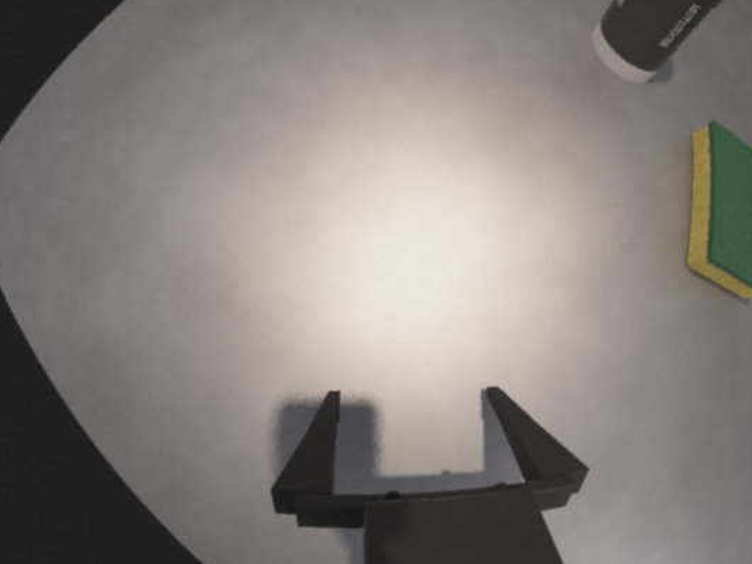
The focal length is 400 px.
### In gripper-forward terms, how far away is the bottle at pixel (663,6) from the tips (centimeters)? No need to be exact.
2 centimeters in the pointing direction.

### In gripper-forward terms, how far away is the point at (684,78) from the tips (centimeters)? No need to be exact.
9 centimeters in the pointing direction.

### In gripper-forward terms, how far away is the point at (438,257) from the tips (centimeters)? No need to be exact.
4 centimeters in the pointing direction.

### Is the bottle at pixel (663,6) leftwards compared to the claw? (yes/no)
No.

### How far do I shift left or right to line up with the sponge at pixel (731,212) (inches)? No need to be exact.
Best guess: 8 inches to the right.

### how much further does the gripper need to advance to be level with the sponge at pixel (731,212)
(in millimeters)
14 millimeters along the approach axis.

